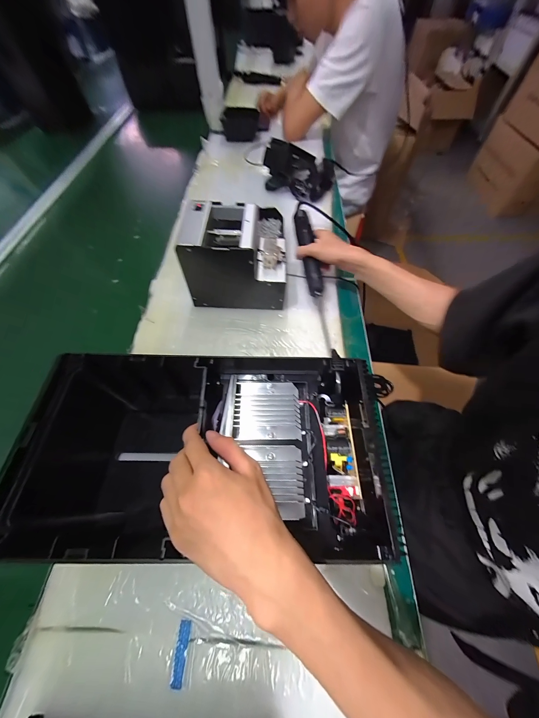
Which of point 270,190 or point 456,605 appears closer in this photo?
point 456,605

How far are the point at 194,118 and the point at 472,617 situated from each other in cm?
160.0

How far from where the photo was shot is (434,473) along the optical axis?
1.169 ft

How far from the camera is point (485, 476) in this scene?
27.8cm

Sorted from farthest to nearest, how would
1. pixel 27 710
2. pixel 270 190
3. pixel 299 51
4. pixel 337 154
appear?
pixel 299 51 > pixel 337 154 > pixel 270 190 > pixel 27 710

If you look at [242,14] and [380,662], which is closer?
[380,662]

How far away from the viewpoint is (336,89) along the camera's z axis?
0.744 metres

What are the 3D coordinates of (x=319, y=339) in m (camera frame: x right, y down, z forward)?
(0.093, -0.037, 0.465)

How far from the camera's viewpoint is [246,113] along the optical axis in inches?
33.20

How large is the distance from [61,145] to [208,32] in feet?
2.651

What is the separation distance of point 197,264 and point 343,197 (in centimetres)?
98.9

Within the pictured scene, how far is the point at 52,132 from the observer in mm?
1042

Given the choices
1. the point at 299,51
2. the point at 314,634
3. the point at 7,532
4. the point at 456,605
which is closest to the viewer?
the point at 314,634

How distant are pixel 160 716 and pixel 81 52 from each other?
2798mm

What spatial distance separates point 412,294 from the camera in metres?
0.405

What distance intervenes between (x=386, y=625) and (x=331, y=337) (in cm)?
38.9

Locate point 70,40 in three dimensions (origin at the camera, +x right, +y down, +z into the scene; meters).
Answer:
(-1.203, -1.924, 1.492)

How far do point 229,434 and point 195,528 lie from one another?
0.298 feet

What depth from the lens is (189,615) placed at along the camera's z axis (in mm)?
275

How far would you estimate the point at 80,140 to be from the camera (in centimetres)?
109.2

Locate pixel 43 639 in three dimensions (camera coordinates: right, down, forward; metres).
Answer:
(-0.242, 0.302, 0.265)

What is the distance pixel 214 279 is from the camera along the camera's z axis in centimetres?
43.8

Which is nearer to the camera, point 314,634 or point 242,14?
point 314,634
